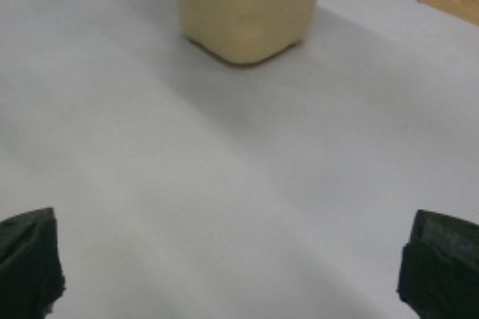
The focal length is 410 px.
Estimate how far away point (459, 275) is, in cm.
7.5
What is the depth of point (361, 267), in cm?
19.4
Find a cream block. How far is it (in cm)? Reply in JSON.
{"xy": [245, 19], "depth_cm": 26.2}
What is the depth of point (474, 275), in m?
0.07
